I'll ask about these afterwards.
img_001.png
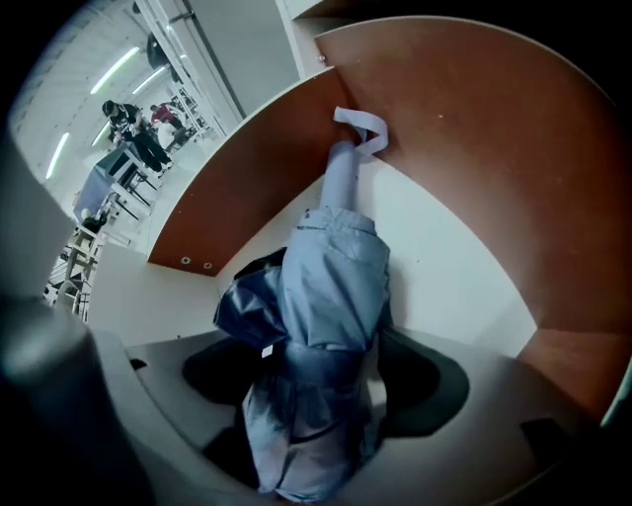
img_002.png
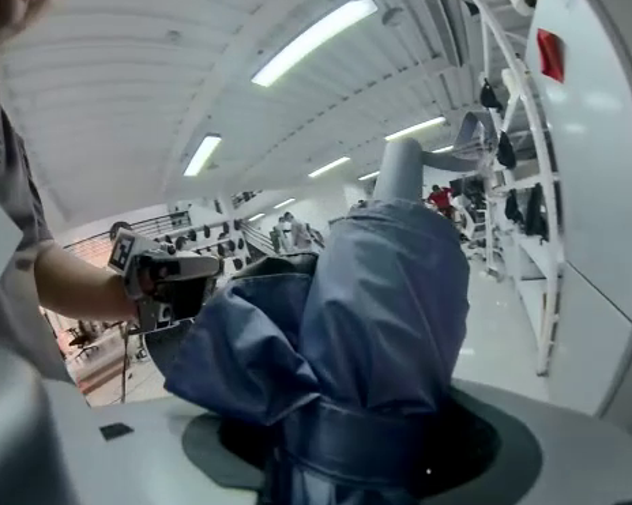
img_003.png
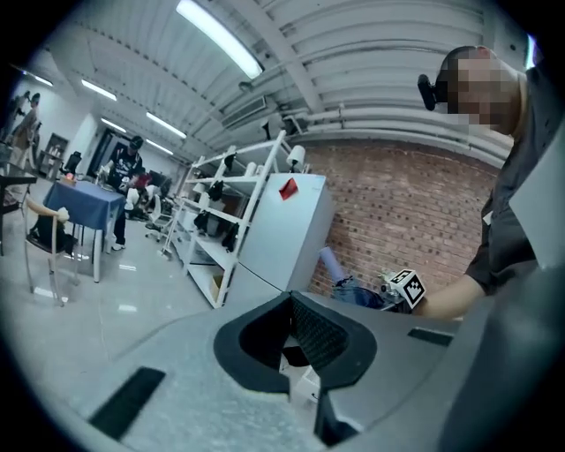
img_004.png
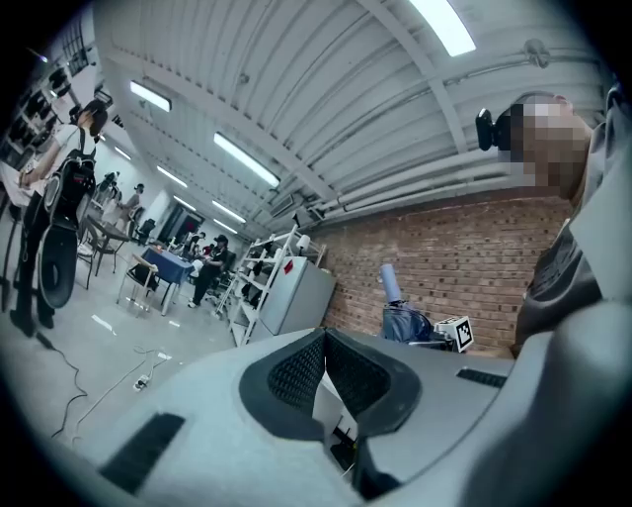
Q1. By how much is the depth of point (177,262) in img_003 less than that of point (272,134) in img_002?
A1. 65.2 inches

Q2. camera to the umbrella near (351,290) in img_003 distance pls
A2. 10.7 inches

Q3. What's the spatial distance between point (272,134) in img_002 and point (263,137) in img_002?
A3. 6.6 inches

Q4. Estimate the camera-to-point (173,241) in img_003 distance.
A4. 78.3 inches

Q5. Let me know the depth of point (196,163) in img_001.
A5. 45.9 inches

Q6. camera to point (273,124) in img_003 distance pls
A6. 68.2 inches

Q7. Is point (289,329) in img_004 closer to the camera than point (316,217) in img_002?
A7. Yes

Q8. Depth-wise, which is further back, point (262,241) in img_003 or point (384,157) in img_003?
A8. Point (384,157) in img_003

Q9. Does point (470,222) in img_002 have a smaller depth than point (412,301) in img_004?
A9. No

